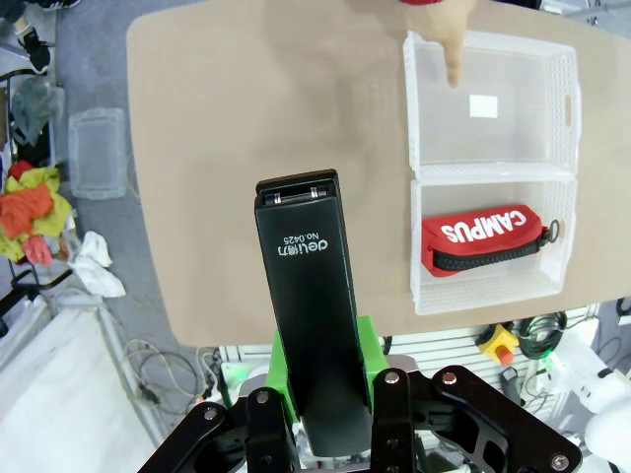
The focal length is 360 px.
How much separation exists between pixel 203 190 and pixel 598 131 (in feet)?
2.392

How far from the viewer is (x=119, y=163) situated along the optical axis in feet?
4.460

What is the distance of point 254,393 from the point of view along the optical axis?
104mm

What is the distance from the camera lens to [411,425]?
0.083 m

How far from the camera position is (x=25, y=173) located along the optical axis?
1.169 meters

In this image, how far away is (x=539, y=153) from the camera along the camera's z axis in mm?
524

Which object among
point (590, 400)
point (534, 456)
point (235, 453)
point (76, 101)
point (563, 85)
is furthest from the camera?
point (76, 101)

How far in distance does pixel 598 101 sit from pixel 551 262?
330mm

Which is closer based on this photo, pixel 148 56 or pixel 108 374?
pixel 148 56

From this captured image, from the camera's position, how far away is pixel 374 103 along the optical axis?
50.2cm

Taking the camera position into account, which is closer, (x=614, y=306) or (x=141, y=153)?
(x=141, y=153)

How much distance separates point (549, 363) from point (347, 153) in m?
0.798

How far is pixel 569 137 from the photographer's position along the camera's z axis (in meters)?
0.460

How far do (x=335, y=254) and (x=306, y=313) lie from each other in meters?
0.022

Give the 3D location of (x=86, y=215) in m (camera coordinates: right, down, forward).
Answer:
(-1.097, -0.130, 1.460)

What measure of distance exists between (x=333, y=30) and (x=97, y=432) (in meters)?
1.911

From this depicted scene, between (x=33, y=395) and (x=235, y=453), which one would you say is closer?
(x=235, y=453)

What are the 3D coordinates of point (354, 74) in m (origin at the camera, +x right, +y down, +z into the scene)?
(0.055, -0.247, 0.486)

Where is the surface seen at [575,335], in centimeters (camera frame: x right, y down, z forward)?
(71.6, 25.7, 78.8)

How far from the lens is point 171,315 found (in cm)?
62.0

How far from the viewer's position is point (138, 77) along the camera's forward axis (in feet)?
1.555

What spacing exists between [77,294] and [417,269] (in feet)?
5.852

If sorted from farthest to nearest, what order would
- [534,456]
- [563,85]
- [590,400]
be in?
[590,400]
[563,85]
[534,456]
